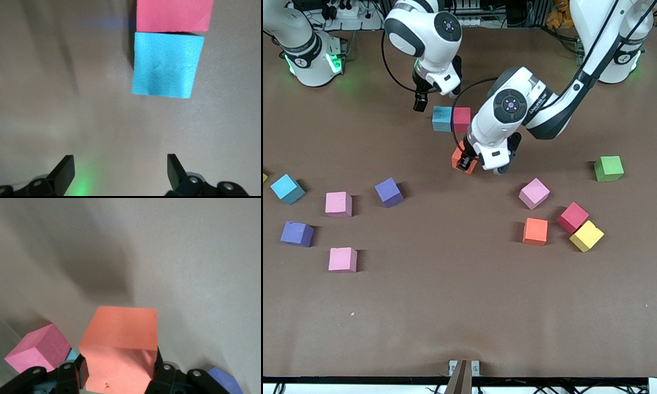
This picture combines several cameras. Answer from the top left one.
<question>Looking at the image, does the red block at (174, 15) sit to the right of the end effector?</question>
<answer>yes</answer>
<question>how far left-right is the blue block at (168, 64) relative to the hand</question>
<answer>Should be 0.044 meters to the right.</answer>
